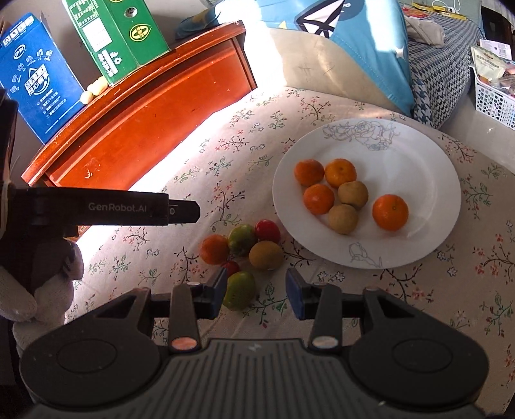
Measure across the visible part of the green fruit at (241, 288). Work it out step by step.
Actual span ~ 3.5 cm
Edges: (236, 311), (245, 271)
Span in pixels = sqrt((245 - 236)**2 + (311 - 271)**2) = 41 px
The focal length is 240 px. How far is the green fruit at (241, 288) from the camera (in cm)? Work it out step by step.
Depth = focal length * actual span / span in pixels = 240 * 3.5 / 41 = 20.5 cm
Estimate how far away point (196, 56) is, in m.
0.360
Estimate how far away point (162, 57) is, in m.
0.313
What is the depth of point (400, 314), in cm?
6.6
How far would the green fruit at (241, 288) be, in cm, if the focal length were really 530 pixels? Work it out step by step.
Depth = focal length * actual span / span in pixels = 530 * 3.5 / 41 = 45.2 cm
